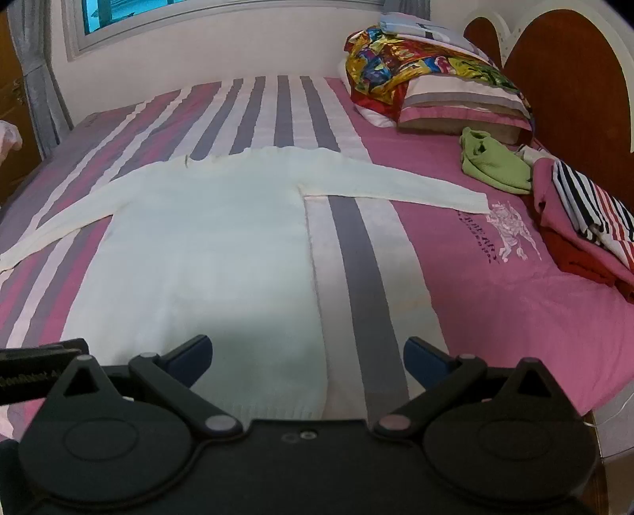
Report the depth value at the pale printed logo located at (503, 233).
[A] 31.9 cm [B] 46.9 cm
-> [B] 46.9 cm
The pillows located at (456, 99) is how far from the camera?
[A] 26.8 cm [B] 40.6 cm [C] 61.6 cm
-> [C] 61.6 cm
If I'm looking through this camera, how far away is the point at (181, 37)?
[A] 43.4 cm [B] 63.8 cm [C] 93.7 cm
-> [C] 93.7 cm
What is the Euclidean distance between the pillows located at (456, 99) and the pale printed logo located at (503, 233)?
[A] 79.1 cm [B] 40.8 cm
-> [B] 40.8 cm
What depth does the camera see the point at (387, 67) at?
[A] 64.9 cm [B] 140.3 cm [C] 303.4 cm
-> [A] 64.9 cm
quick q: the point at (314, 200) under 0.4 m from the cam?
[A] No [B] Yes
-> [A] No
